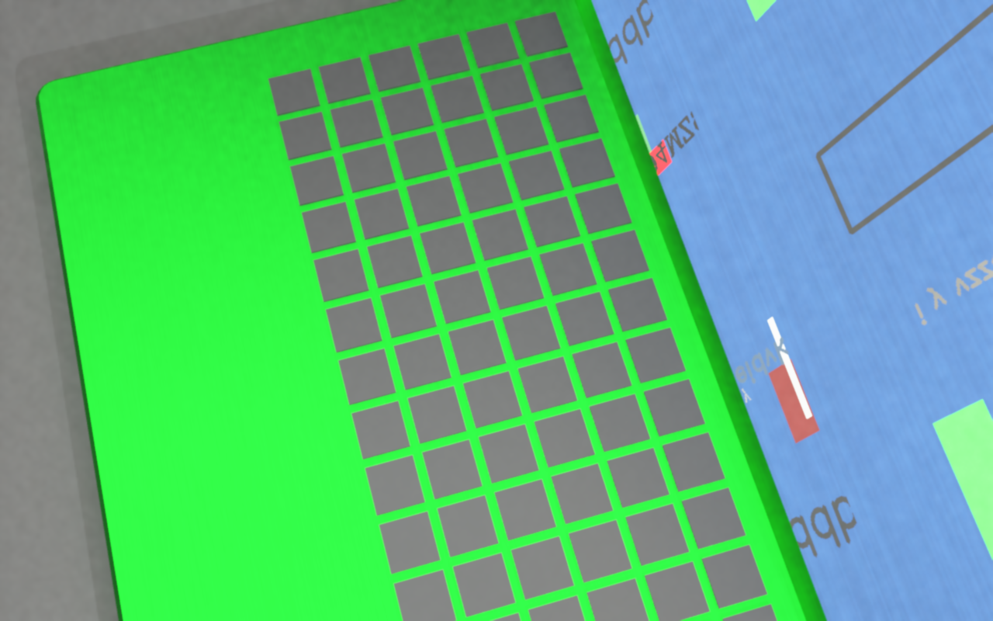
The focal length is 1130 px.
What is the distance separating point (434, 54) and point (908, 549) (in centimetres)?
23.8

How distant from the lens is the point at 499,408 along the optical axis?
1.218ft

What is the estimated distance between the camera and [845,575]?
33.3 centimetres

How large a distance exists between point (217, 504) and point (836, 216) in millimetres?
210

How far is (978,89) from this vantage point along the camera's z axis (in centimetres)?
28.2

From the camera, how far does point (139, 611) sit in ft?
1.140

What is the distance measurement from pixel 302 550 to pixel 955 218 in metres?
0.215

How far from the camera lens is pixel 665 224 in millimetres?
394

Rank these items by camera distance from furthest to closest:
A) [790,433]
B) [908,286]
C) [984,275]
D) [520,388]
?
1. [520,388]
2. [790,433]
3. [908,286]
4. [984,275]

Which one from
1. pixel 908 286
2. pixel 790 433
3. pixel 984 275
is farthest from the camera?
pixel 790 433

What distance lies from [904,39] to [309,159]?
206 mm

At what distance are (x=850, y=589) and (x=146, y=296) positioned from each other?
0.807 ft

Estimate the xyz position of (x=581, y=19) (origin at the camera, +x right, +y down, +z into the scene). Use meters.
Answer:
(0.032, -0.111, 0.429)

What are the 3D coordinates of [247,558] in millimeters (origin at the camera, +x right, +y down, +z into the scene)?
(-78, 78, 354)

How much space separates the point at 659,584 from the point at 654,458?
40 millimetres

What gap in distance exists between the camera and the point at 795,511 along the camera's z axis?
349mm

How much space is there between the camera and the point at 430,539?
35.6 centimetres

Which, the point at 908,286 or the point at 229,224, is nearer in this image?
the point at 908,286

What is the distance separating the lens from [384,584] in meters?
0.351

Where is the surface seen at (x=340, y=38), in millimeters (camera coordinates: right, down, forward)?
(-59, -102, 424)

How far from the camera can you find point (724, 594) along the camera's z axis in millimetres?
350

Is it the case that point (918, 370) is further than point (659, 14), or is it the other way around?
point (659, 14)

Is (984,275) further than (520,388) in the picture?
No
